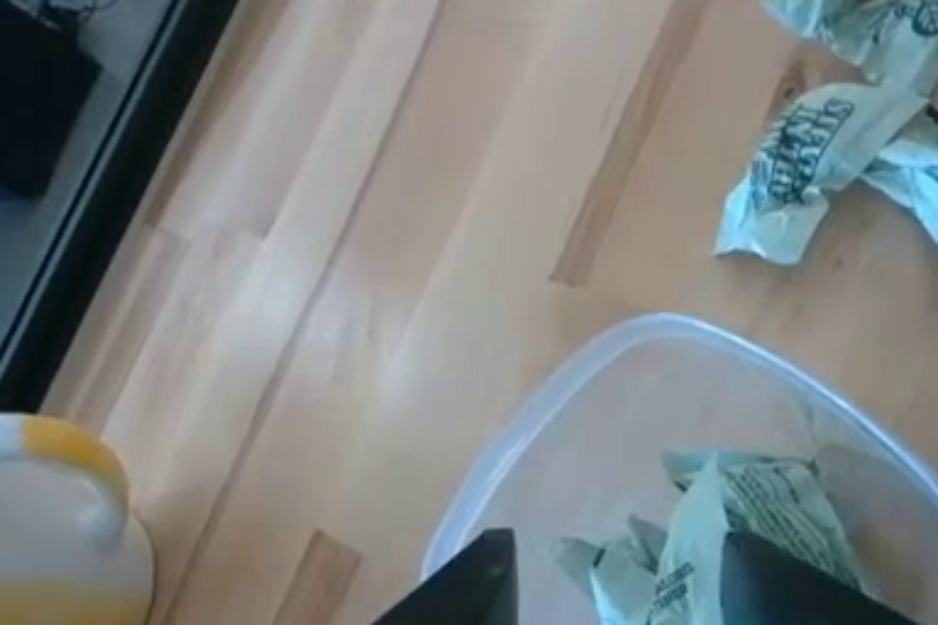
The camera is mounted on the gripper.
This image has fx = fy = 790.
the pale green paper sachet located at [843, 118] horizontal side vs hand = right
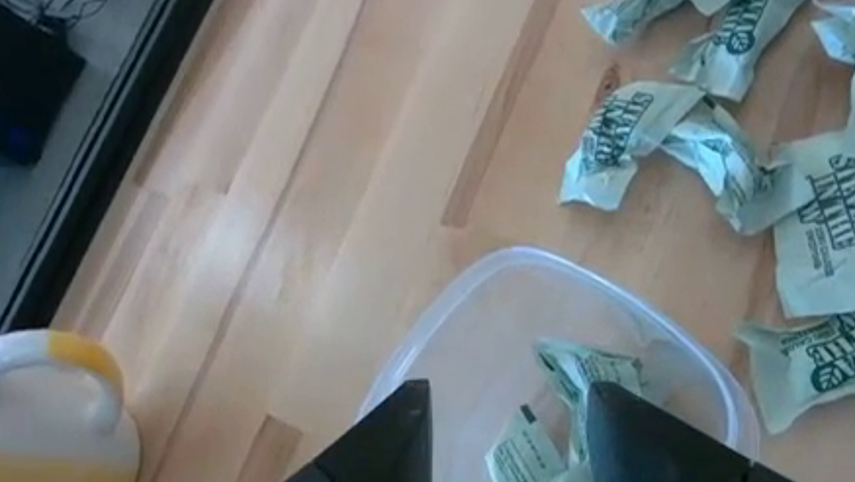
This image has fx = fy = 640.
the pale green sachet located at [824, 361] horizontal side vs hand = right
